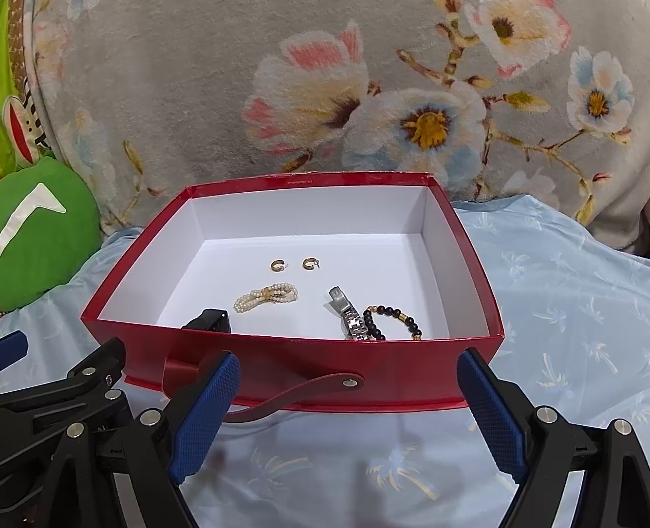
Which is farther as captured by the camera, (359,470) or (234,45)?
(234,45)

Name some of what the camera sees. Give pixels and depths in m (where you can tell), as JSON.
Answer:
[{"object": "dark bead bracelet", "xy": [395, 320]}, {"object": "red box", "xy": [300, 366], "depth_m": 0.183}, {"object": "green round cushion", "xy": [32, 234]}, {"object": "grey floral blanket", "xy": [348, 69], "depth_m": 0.332}, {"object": "silver watch", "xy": [348, 315], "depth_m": 0.284}, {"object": "pearl bracelet", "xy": [267, 296]}]

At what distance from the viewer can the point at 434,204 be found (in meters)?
0.33

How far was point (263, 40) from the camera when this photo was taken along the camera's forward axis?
0.30m

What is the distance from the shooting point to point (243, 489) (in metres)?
0.16

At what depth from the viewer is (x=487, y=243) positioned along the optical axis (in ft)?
1.21

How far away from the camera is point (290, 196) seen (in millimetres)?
375

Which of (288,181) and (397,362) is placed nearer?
(397,362)

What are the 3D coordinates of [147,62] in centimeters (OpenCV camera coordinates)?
(-27.1, -29.8, 31.4)

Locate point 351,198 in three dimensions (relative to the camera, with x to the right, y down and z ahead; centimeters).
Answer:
(3.3, -8.1, 37.0)

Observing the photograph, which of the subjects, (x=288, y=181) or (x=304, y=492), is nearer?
(x=304, y=492)

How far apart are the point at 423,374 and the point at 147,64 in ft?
1.69

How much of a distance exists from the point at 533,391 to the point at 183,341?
28.7 cm

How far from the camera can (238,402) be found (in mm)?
224

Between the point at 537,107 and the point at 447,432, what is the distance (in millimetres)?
445

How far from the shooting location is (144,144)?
1.330 feet

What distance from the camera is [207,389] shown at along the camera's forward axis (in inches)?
3.34

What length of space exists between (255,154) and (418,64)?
10.47 inches
